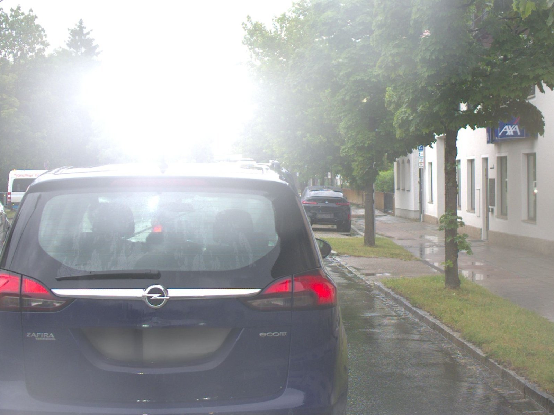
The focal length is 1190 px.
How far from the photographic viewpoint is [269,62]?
59317 mm

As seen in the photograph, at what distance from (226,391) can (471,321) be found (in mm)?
7862

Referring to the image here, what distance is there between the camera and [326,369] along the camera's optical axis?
524 centimetres

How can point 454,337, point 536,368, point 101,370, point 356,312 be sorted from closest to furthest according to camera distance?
point 101,370
point 356,312
point 536,368
point 454,337

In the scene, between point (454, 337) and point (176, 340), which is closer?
point (176, 340)

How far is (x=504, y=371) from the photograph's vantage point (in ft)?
32.2

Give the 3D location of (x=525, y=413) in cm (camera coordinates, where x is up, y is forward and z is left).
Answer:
(-141, 820, -171)

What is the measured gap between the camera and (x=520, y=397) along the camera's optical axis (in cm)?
897

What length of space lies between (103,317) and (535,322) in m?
8.71

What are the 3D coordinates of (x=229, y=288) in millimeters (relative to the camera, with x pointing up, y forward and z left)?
(-349, 5158, 208)

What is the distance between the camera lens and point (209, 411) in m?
5.10

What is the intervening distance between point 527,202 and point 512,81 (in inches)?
562

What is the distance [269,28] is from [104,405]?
54.3 metres

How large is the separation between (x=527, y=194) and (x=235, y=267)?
24891mm

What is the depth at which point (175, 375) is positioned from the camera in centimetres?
515

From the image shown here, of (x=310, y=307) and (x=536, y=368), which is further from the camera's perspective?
(x=536, y=368)

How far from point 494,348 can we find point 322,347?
18.9 feet

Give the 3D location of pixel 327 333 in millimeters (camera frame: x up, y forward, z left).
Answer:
(-555, 5240, -221)

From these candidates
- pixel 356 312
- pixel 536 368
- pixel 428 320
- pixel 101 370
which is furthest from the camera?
pixel 428 320

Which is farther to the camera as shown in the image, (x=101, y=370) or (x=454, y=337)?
(x=454, y=337)

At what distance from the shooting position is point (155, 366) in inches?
202

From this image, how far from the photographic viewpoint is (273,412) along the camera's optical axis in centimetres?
518

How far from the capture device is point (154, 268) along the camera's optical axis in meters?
5.16
